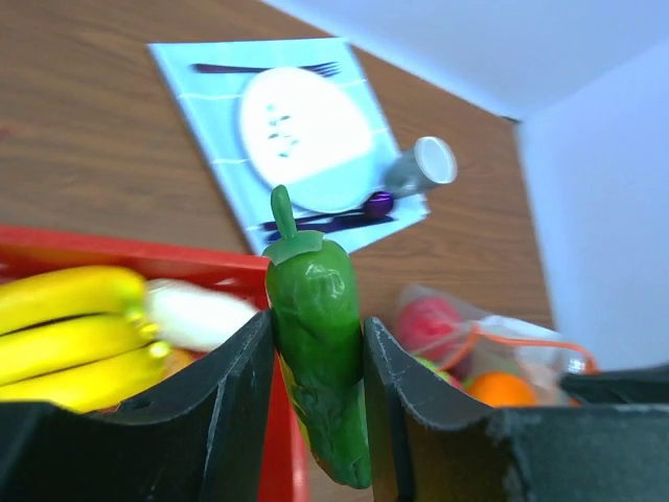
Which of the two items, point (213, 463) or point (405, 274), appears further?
point (405, 274)

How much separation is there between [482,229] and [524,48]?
0.331 m

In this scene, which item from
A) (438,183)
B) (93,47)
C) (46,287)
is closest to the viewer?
(46,287)

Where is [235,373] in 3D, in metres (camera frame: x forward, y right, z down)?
(0.089, -0.023, 0.026)

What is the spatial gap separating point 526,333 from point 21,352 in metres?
0.398

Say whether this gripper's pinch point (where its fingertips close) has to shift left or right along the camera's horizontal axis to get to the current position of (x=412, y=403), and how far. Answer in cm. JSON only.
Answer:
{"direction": "right", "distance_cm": 2.0}

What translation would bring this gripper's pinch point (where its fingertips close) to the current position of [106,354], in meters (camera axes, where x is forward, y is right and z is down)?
(0.162, -0.173, 0.052)

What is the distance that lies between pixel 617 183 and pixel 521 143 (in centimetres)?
23.6

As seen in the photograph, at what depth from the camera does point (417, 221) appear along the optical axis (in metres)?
0.633

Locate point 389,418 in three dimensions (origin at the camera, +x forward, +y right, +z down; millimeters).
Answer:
(75, 9, 30)

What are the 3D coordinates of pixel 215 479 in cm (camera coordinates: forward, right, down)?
(7.3, -2.3, 4.1)

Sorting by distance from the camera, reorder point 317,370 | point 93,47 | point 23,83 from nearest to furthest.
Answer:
point 317,370
point 23,83
point 93,47

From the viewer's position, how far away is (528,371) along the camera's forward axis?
0.384 meters

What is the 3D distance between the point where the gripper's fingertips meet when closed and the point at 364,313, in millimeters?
385

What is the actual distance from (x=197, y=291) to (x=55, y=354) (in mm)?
112

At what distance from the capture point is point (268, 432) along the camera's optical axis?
14.86 inches

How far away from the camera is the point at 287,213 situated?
0.428 ft

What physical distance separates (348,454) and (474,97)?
82.5cm

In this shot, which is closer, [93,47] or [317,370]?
[317,370]

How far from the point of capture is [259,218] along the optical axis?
1.545ft

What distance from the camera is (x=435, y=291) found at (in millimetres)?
617

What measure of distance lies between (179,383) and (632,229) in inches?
34.89

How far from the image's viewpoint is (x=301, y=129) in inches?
21.07

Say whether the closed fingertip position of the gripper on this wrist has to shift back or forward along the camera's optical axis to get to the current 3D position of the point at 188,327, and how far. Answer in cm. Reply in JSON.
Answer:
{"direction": "forward", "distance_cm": 20.1}

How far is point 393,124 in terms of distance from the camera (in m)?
0.662

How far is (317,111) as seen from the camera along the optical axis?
0.559 meters

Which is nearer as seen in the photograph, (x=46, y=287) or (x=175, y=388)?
(x=175, y=388)
